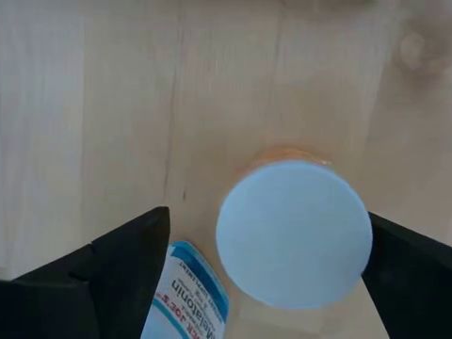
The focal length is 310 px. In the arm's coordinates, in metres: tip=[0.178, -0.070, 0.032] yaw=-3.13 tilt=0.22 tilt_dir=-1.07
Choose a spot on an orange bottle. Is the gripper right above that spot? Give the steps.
Orange bottle: at (294, 234)
Where the gripper would land: (259, 225)
Error right in the image ≈ 0.010 m
Error up in the image ≈ 0.006 m (measured in the arm's xy plane; from this camera angle, the point appears below the landing spot)
Image right, in the arm's axes = (cos(yaw), sin(yaw)) = (cos(-3.13), sin(-3.13)) = (-1.000, -0.012)
Image up, in the arm's axes = (-sin(yaw), cos(yaw)) = (0.012, -1.000)
Move = error right × image right + error up × image up = 0.010 × (-1.000, -0.012) + 0.006 × (0.012, -1.000) = (-0.010, -0.006) m
New position = tip + move = (0.178, -0.070) + (-0.010, -0.006) = (0.168, -0.076) m
Length of the move = √((-0.010)² + (-0.006)²) = 0.012 m
Lined up (within 0.02 m)? 0.012 < 0.02, so yes
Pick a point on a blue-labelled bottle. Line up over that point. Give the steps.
Blue-labelled bottle: at (186, 301)
Where the gripper would land: (259, 225)
Error right in the image ≈ -0.031 m
Error up in the image ≈ -0.039 m
Image right, in the arm's axes = (cos(yaw), sin(yaw)) = (cos(-3.13), sin(-3.13)) = (-1.000, -0.012)
Image up, in the arm's axes = (-sin(yaw), cos(yaw)) = (0.012, -1.000)
Move = error right × image right + error up × image up = -0.031 × (-1.000, -0.012) + (-0.039) × (0.012, -1.000) = (0.031, 0.039) m
New position = tip + move = (0.178, -0.070) + (0.031, 0.039) = (0.209, -0.031) m
Length of the move = √(0.031² + 0.039²) = 0.050 m
Lined up to begin with (within 0.02 m)? 0.050 ≥ 0.02, so no
